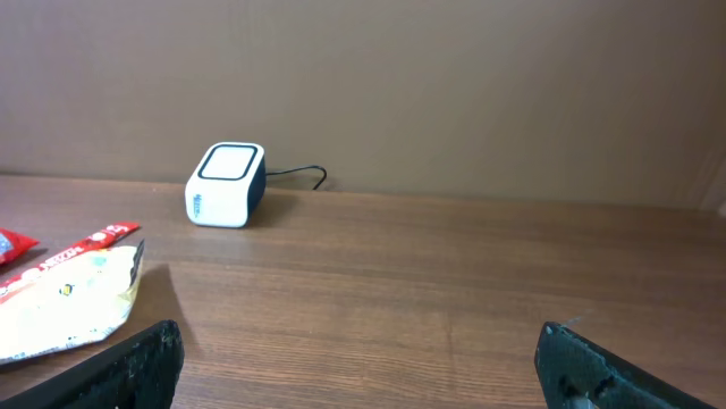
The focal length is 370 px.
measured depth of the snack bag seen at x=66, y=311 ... 30.9 cm
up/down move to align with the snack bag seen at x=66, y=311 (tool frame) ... down by 14.1 cm
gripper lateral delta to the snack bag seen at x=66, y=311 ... left by 25.0 cm
